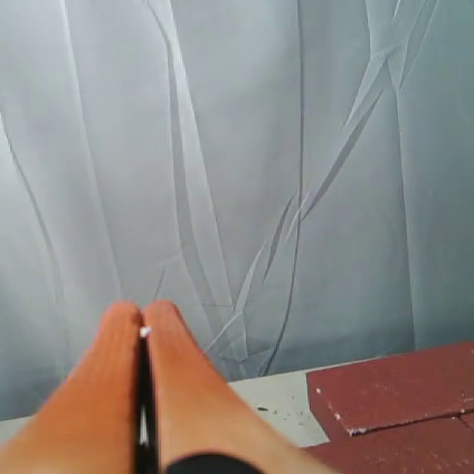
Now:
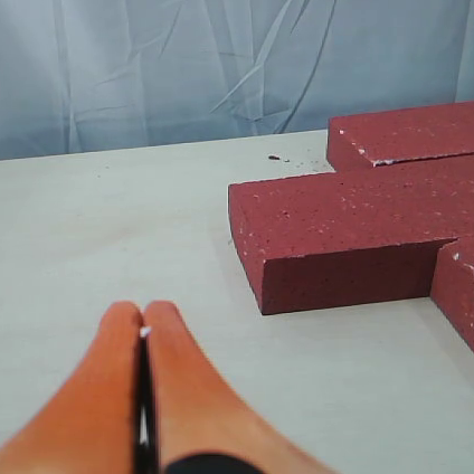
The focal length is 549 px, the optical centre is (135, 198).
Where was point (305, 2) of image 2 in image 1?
[271, 259]
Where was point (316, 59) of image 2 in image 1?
[288, 304]
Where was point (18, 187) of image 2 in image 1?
hidden
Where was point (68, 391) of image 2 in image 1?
on the gripper
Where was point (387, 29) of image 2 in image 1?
[344, 277]
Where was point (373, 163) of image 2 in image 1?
[349, 433]
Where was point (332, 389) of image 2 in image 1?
out of view
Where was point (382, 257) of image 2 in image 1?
out of view
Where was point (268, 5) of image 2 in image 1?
[239, 263]
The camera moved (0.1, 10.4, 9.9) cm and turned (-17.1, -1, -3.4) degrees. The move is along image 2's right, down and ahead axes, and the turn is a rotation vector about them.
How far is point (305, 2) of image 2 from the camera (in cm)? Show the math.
In image 1: (271, 259)
Lens distortion: small
Corrected for the turn = (271, 259) rotated by (17.1, 1, 3.4) degrees = (284, 102)
Shift in y = 102 - 2 = 100 px
Pixels from centre = 102 - 198 = -96 px
Depth = (focal length * move down - pixels from centre * move ahead) / shift = (549 * 10.4 - (-96) * 9.9) / 100 = (5709.6 - (-950.4)) / 100 = 6660 / 100 = 66.6 cm
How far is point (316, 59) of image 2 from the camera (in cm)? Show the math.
In image 1: (288, 304)
Lens distortion: small
Corrected for the turn = (288, 304) rotated by (17.1, 1, 3.4) degrees = (294, 148)
Shift in y = 148 - 59 = 89 px
Pixels from centre = 148 - 198 = -50 px
Depth = (focal length * move down - pixels from centre * move ahead) / shift = (549 * 10.4 - (-50) * 9.9) / 89 = (5709.6 - (-495)) / 89 = 6204.6 / 89 = 69.7 cm
